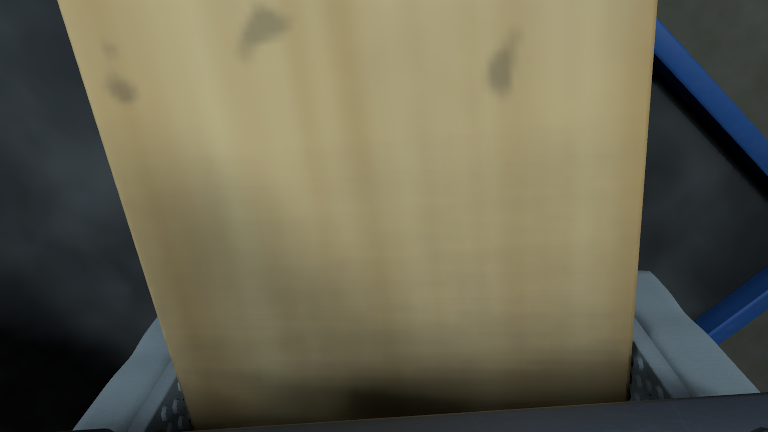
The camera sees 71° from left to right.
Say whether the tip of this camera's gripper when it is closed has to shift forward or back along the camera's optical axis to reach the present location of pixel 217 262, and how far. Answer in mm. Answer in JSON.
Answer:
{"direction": "back", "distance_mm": 65}

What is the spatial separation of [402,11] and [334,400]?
0.07 m

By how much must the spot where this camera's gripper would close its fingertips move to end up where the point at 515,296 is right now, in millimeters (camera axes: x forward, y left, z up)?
(-64, -19, 2)

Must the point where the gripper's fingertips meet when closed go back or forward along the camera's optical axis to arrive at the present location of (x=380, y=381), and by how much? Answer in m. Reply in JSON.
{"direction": "back", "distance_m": 0.056}

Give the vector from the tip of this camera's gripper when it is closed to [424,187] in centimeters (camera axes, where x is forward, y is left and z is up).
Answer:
(-7.2, -0.1, 2.1)

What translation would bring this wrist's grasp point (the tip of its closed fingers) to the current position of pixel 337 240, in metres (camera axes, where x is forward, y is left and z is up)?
(-0.067, 0.014, 0.012)

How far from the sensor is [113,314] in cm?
25.0

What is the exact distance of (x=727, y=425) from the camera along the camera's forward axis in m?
0.07

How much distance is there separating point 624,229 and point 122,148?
86 millimetres

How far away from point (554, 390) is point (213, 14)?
9.2 centimetres

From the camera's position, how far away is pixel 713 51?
43.51 inches

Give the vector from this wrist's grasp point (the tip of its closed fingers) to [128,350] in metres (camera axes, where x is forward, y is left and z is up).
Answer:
(0.095, 0.127, -0.048)

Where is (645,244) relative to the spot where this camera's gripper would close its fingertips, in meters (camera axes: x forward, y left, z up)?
(0.066, -0.105, 0.004)

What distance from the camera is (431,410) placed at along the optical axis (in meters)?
0.11

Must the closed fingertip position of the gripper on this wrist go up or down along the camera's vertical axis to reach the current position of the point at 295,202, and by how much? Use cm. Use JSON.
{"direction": "up", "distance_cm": 1.9}

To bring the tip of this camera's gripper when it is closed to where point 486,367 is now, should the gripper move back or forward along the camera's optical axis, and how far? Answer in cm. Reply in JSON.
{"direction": "back", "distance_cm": 5.8}

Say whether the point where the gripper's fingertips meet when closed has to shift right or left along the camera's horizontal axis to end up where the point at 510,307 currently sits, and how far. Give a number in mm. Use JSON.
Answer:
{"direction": "right", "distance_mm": 18}

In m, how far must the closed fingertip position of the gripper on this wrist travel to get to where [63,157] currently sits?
0.15

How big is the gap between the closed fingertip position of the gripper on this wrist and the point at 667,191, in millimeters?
126

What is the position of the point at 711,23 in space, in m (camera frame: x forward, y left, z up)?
(1.085, -0.658, 0.387)
